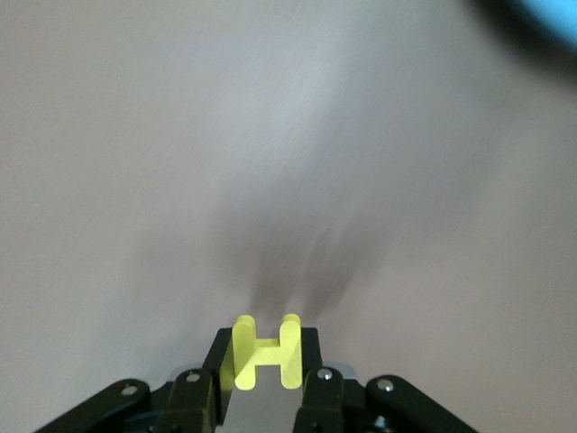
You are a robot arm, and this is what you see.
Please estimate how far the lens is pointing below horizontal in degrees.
87°
